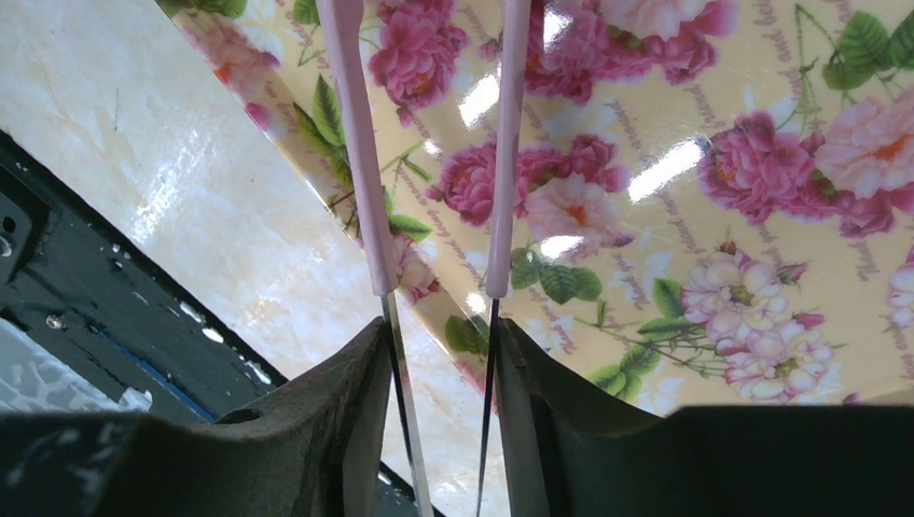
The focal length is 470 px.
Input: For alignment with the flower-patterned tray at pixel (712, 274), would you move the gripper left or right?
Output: Right
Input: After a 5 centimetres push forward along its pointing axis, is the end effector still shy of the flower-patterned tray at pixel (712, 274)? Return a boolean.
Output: False
